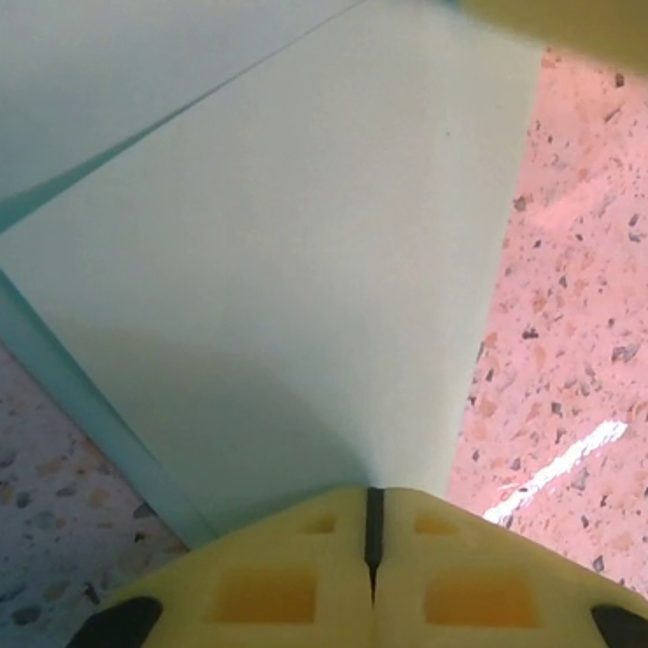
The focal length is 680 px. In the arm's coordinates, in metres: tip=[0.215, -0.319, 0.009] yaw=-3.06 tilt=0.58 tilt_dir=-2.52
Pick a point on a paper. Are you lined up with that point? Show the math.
Paper: at (267, 281)
Where the gripper would land: (366, 518)
Gap right in the image ~ -0.014 m
Gap up in the image ~ 0.035 m
Image right, in the arm's axes = (cos(yaw), sin(yaw)) = (cos(-3.06), sin(-3.06)) = (-0.997, -0.082)
Image up, in the arm's axes = (-sin(yaw), cos(yaw)) = (0.082, -0.997)
Move = gap right * image right + gap up * image up = -0.014 * (-0.997, -0.082) + 0.035 * (0.082, -0.997) = (0.017, -0.034) m
New position = tip + move = (0.215, -0.319) + (0.017, -0.034) = (0.232, -0.353) m
Distance to move = sqrt(0.017**2 + (-0.034)**2) = 0.038 m
Lined up (within 0.02 m)? 0.038 >= 0.02, so no
